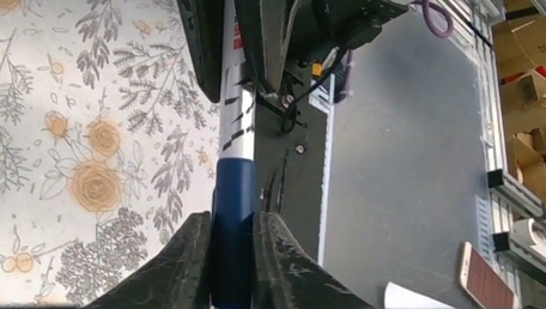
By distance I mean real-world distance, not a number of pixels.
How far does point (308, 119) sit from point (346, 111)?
0.263 feet

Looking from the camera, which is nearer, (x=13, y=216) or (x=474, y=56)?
(x=13, y=216)

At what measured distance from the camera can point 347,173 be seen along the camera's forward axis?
61.2 centimetres

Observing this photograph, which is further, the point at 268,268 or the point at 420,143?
the point at 420,143

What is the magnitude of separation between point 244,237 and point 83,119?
30.3cm

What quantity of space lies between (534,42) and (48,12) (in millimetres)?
2099

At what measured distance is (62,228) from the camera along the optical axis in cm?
36.1

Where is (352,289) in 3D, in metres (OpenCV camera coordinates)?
(0.084, 0.144, 0.555)

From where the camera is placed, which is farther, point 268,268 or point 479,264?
point 479,264

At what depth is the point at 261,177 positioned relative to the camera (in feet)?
1.68

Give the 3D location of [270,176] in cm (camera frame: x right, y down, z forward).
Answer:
(-0.4, 2.2, 52.0)

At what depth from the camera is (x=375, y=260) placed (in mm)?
598

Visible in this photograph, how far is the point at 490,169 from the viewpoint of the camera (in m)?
0.89

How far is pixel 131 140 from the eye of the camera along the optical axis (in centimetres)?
42.2

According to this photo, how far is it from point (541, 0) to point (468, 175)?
825 mm

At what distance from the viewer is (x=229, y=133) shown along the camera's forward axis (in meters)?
0.14

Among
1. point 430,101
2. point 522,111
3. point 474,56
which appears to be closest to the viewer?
point 430,101

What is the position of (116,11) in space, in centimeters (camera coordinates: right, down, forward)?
(-13.9, -12.7, 45.1)

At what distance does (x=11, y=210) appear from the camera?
34.0 cm

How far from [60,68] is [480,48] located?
87.2 cm

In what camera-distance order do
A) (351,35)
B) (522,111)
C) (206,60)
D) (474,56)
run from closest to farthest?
(206,60), (351,35), (474,56), (522,111)

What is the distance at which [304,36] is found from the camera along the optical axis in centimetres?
55.7
